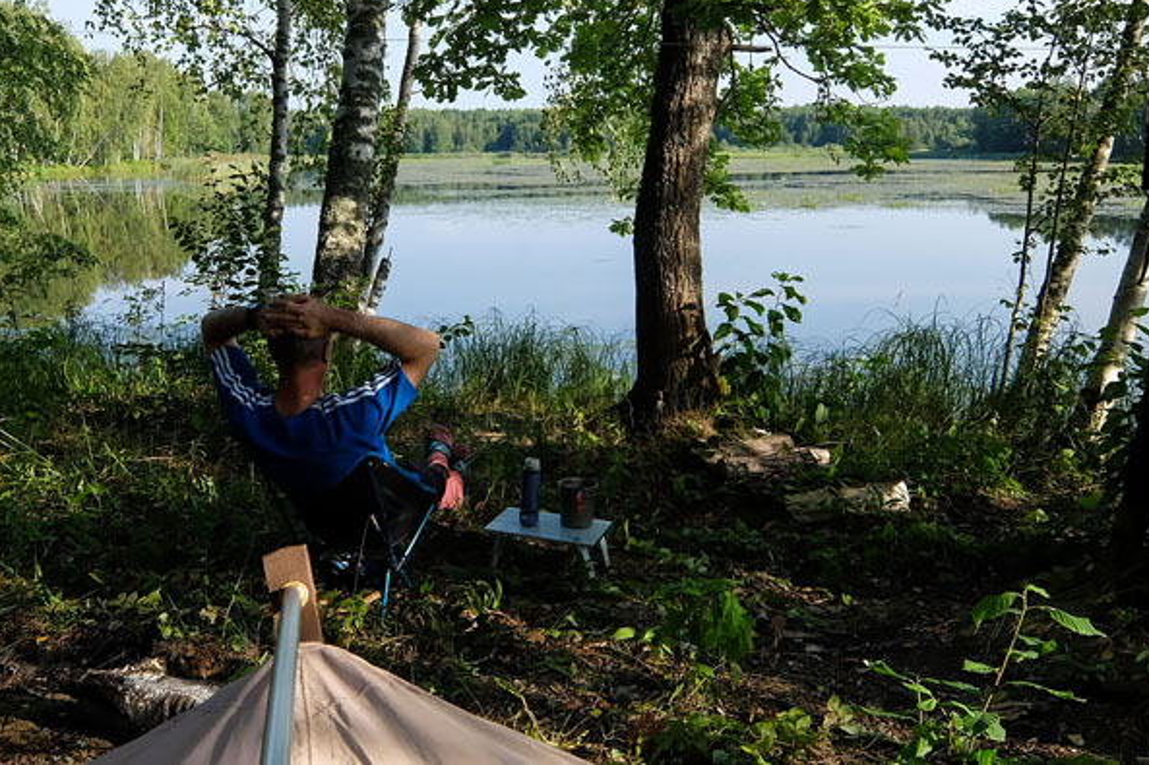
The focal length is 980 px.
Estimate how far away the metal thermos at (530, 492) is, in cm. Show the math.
Edge pixels: (532, 457), (529, 527)
Actual size across the line of sight ~ 30.7 cm
Size in pixels = sqrt((532 - 529)**2 + (527 - 457)**2) = 70 px
Distance from the camera = focal length * actual size / size in pixels = 980 * 30.7 / 70 = 429.8 cm
